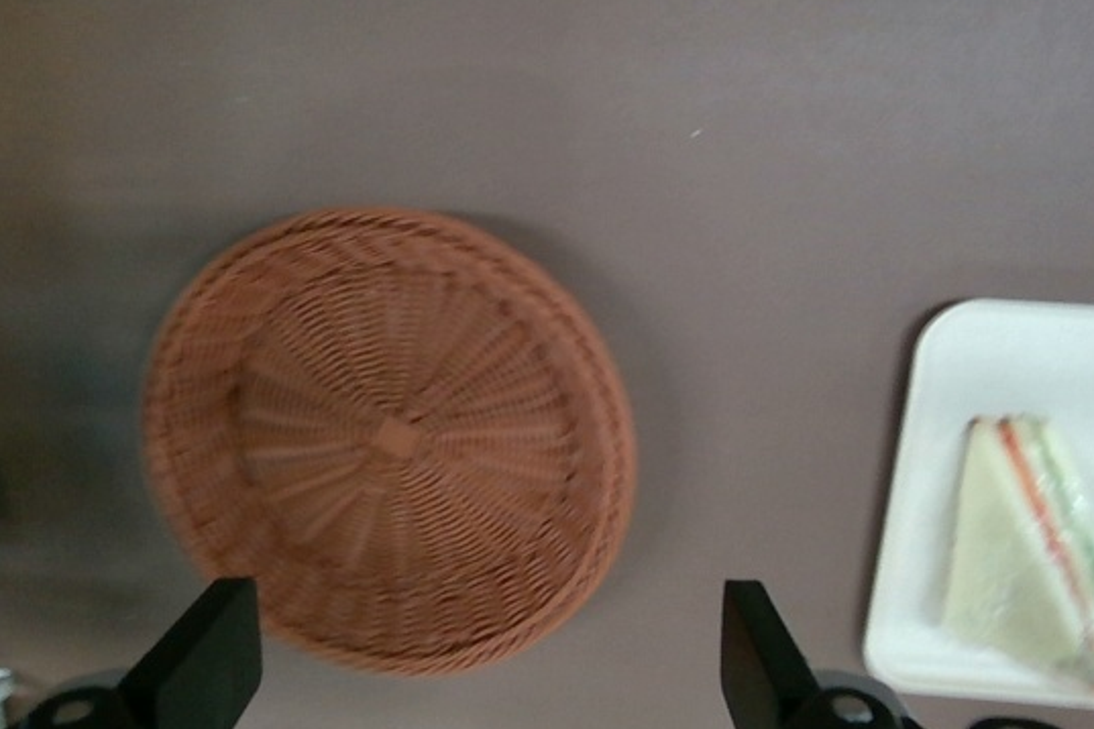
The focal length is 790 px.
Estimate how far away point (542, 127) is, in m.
0.458
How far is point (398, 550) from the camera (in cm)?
52.1
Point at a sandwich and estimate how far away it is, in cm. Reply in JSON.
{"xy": [1037, 546], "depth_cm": 49.7}
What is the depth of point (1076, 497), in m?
0.487
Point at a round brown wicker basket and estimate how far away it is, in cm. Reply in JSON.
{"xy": [388, 440], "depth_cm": 50.2}
